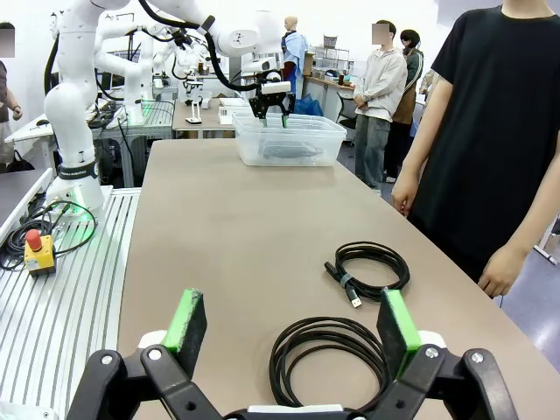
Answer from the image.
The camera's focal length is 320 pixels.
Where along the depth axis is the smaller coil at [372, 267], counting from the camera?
approx. 541 millimeters
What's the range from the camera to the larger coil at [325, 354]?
approx. 371 millimeters
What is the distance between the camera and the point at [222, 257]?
approx. 524 millimeters
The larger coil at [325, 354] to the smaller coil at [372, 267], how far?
approx. 216 millimeters
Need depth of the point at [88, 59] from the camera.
approx. 636 millimeters
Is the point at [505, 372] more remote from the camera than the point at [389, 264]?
no
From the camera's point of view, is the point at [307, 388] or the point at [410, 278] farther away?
the point at [410, 278]
